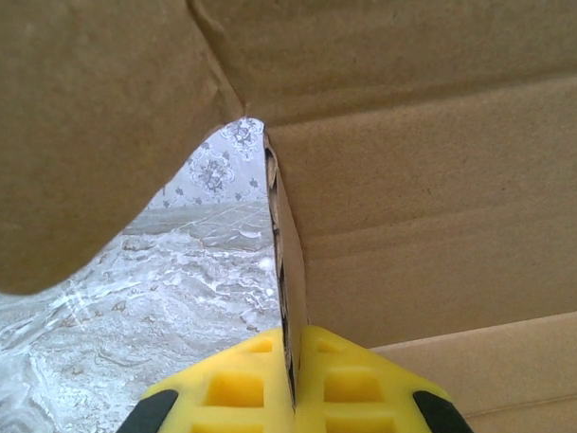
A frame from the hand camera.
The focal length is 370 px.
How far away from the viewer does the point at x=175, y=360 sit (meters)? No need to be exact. Roughly 0.27 meters
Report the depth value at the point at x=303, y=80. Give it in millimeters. Roughly 62 millimeters
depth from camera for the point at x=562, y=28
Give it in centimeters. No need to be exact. Roughly 6 centimeters
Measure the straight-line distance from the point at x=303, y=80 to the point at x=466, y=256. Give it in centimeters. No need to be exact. Roughly 7 centimeters
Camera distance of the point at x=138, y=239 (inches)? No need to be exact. Roughly 18 inches
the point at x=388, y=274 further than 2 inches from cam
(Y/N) Y
